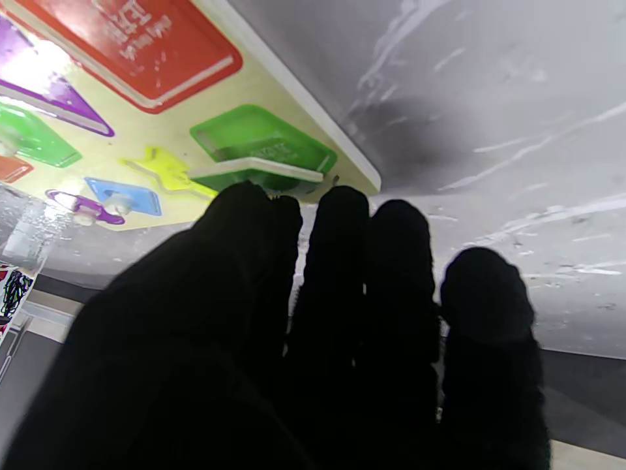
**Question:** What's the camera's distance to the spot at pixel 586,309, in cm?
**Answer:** 23.3

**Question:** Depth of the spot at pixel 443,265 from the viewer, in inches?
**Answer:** 8.0

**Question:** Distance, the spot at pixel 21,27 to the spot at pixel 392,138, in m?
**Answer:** 0.110

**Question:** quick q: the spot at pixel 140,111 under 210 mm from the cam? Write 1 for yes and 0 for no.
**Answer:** 1

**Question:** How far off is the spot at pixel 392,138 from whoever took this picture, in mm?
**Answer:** 112

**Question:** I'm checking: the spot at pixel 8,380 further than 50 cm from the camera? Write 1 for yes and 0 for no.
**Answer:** 1

